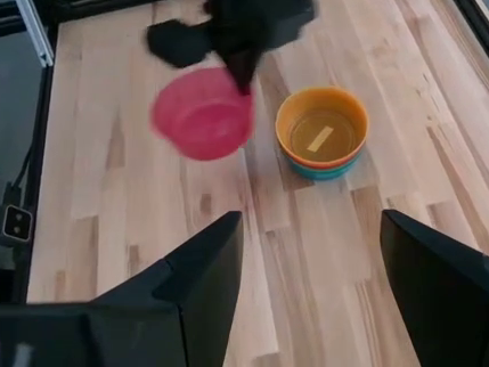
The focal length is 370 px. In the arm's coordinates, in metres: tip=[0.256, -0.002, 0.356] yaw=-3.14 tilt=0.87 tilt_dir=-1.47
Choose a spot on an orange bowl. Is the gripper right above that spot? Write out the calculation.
Orange bowl: at (320, 128)
Going straight down, the gripper lands at: (326, 332)
Offset right in the picture ≈ 0.006 m
Offset up in the picture ≈ 0.273 m
Picture right, in the arm's axes = (cos(yaw), sin(yaw)) = (cos(-3.14), sin(-3.14)) = (-1.000, -0.002)
Picture up, in the arm's axes = (-sin(yaw), cos(yaw)) = (0.002, -1.000)
Move = offset right × picture right + offset up × picture up = 0.006 × (-1.000, -0.002) + 0.273 × (0.002, -1.000) = (-0.005, -0.273) m
Target = tip + move = (0.256, -0.002) + (-0.005, -0.273) = (0.251, -0.275) m
Length of the move = √((-0.005)² + (-0.273)²) = 0.273 m
Lined up (within 0.02 m)? 0.273 ≥ 0.02, so no
